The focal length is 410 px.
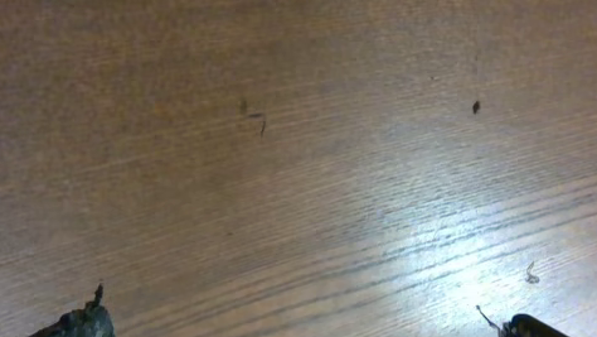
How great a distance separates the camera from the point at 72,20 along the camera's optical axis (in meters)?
0.150

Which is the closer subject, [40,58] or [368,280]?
[40,58]

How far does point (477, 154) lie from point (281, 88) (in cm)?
11.3

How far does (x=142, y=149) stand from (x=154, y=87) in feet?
0.081

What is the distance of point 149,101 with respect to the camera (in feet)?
0.535

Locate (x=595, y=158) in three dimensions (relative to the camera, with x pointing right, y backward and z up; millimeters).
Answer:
(183, -242, 6)

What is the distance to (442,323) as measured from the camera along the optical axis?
234 millimetres

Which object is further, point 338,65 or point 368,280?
point 368,280

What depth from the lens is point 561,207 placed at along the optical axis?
0.796ft

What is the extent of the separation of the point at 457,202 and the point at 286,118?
0.352ft

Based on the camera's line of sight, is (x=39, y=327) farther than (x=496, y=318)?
No

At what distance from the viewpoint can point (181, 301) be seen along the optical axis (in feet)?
0.603

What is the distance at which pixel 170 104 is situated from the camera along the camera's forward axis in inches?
6.52

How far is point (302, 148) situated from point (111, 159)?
7.9 centimetres

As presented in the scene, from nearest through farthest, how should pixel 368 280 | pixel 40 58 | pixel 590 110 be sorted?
1. pixel 40 58
2. pixel 368 280
3. pixel 590 110

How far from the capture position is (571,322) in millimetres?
271

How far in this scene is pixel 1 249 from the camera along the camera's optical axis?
0.159 metres

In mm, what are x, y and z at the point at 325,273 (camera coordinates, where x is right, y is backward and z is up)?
(14, -203, -52)

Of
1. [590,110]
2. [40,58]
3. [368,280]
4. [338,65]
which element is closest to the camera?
[40,58]

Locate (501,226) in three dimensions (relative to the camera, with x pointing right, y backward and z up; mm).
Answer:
(119, -231, -34)

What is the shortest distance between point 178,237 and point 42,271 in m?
0.053

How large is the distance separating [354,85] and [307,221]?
0.218 ft

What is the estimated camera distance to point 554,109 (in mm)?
224
